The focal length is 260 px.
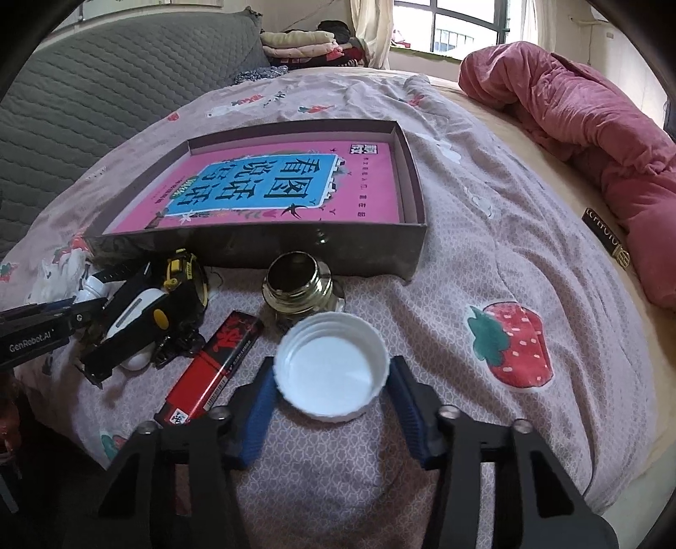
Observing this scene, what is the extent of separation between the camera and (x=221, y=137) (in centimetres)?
28.9

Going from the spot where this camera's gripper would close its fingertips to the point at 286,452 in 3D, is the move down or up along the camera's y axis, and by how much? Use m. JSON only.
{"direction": "down", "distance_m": 0.031}

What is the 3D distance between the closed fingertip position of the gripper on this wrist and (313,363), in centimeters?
1.8

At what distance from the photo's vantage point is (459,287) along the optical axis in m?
0.145

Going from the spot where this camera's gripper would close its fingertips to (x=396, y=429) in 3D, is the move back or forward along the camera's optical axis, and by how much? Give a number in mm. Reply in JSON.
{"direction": "back", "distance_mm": 30}

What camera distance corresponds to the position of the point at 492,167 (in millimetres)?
244

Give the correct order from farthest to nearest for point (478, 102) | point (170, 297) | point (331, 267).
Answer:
1. point (478, 102)
2. point (331, 267)
3. point (170, 297)

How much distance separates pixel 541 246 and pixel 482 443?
0.657 feet

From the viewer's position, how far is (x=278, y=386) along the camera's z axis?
0.346 feet

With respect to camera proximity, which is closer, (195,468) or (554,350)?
(195,468)

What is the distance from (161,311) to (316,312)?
0.086 meters

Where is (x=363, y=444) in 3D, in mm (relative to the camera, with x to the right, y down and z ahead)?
(12, 62, 96)

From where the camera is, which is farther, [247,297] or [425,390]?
[247,297]

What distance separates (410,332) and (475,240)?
8.8cm

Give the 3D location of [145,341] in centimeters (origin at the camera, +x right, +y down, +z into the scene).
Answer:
(-10.5, 2.5, 11.4)

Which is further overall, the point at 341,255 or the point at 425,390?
the point at 341,255

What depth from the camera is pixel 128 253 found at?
0.523 feet

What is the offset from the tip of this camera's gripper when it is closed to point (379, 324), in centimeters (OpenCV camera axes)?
(2.2, -2.1, 0.8)

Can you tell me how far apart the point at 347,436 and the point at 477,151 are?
356mm

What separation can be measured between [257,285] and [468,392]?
0.134 meters

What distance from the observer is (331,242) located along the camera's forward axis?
136 millimetres

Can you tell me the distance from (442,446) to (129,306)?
0.633 feet

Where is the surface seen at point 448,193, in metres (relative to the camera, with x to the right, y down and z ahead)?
(0.099, -0.089, 0.198)

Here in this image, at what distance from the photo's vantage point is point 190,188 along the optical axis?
9.25 inches

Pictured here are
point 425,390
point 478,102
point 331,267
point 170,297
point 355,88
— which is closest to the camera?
point 425,390

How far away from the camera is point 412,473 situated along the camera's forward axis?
0.281 feet

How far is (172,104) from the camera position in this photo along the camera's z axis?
0.642 meters
